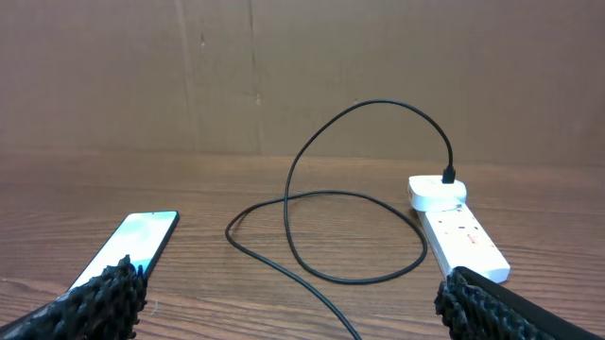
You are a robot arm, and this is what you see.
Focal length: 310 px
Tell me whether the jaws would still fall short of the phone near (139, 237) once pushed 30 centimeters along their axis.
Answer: No.
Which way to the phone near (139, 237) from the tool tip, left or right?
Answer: Left, no doubt.
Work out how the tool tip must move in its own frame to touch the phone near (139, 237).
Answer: Shift 20.8 centimeters to the left, 17.3 centimeters down and 24.8 centimeters forward.
